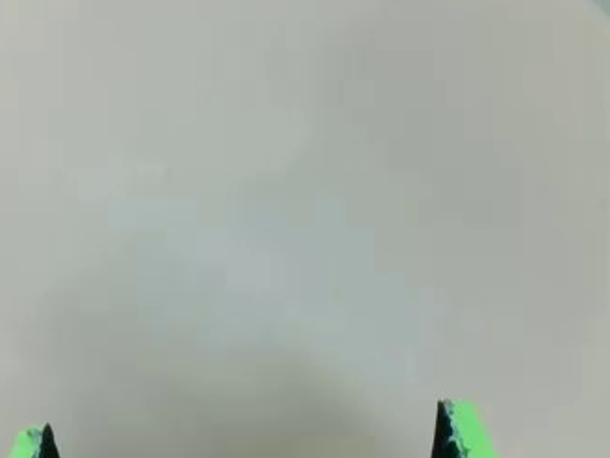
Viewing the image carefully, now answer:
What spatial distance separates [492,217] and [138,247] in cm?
14.8

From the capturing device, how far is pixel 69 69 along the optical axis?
0.25 meters

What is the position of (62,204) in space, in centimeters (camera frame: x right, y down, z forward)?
(-9.0, -1.0, 23.8)

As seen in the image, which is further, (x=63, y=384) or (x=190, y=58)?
(x=190, y=58)

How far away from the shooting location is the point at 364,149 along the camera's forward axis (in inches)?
10.73

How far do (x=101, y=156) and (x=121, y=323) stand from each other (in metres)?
0.06

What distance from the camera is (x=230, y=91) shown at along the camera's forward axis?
262mm

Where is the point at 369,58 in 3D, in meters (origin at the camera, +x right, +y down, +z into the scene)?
(0.028, -0.073, 0.280)

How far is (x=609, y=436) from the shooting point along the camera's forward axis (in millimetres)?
282

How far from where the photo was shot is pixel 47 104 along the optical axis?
243 mm

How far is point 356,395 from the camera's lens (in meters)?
0.26

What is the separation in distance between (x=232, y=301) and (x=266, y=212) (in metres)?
0.04

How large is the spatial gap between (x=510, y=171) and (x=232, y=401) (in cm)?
15.5

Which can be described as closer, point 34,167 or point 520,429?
point 34,167

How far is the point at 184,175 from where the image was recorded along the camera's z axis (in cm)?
25.2

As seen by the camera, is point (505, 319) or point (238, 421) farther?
point (505, 319)

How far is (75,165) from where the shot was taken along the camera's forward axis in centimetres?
24.2

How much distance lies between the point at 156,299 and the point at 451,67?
0.16 m

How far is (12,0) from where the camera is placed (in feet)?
0.81

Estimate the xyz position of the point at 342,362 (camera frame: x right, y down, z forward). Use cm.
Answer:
(1.5, 5.1, 25.6)

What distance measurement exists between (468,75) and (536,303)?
0.10 m
